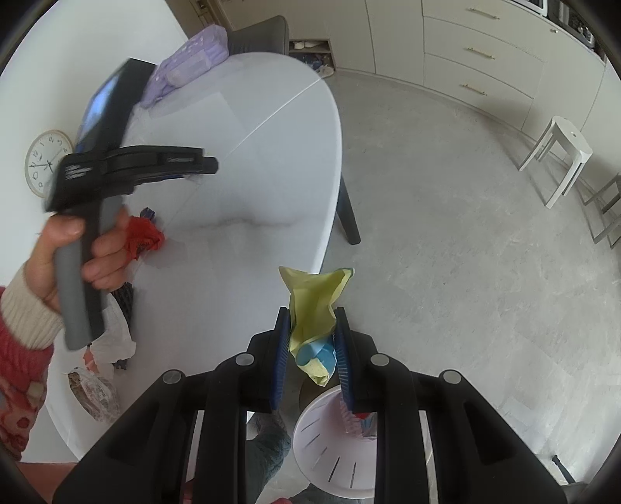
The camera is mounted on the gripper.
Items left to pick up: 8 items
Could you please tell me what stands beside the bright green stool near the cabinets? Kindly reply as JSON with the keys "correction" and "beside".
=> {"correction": "The stool near the cabinets is white, not bright green.", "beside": "another stool, partly in view"}
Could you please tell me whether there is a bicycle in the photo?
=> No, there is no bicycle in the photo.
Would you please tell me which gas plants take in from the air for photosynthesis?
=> Carbon dioxide
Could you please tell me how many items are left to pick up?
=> There are 8 items left to pick up.
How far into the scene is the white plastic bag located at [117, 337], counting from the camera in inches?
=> 8 in.
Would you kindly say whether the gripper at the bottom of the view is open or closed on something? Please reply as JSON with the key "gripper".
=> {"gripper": "closed on something"}
